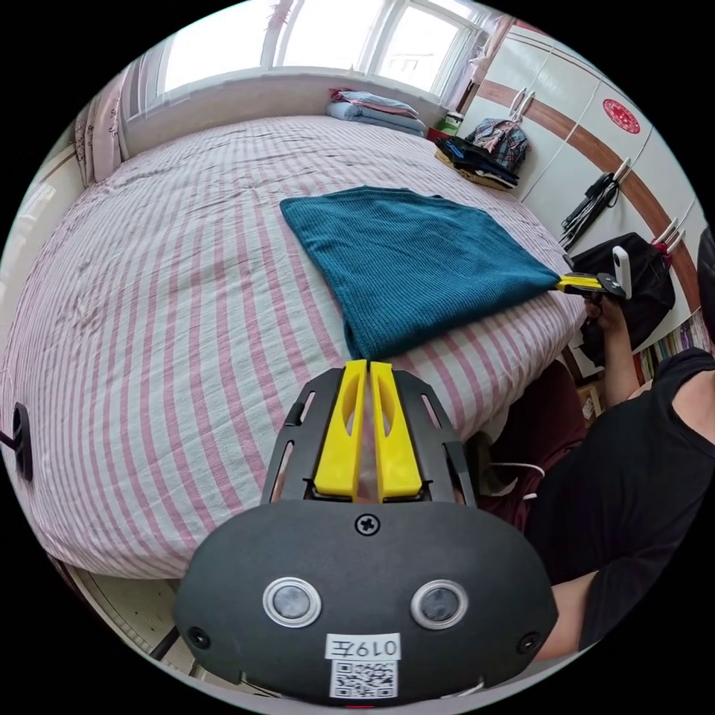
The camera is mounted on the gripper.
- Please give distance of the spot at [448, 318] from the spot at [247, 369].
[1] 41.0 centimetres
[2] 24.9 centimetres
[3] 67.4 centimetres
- [2] 24.9 centimetres
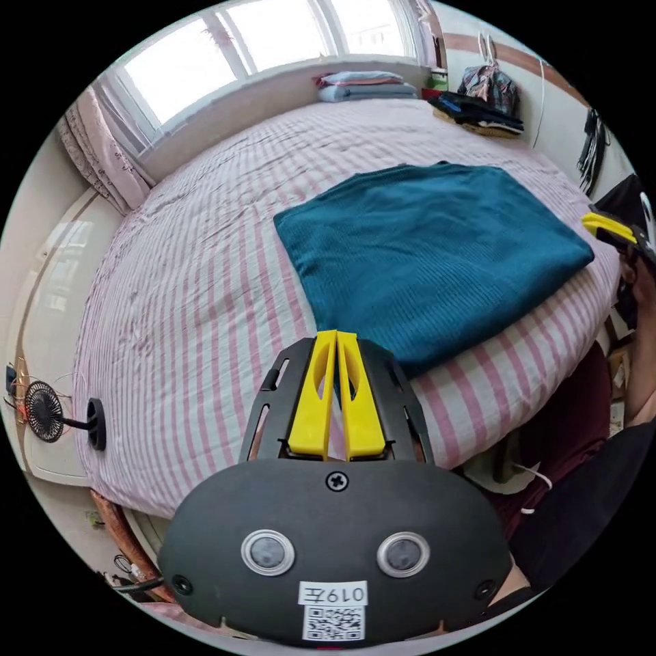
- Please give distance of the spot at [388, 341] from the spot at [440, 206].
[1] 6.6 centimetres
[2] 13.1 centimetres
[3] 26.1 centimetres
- [3] 26.1 centimetres
